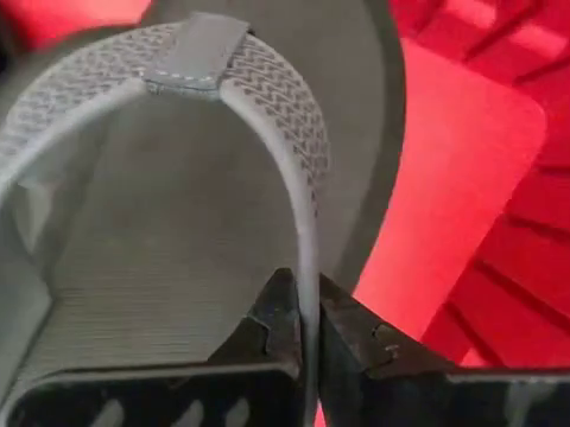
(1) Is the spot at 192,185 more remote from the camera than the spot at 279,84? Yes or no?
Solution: yes
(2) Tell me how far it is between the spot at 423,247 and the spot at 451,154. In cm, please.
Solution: 5.8
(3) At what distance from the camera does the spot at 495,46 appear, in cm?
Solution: 19.5
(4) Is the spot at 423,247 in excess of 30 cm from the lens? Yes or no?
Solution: no
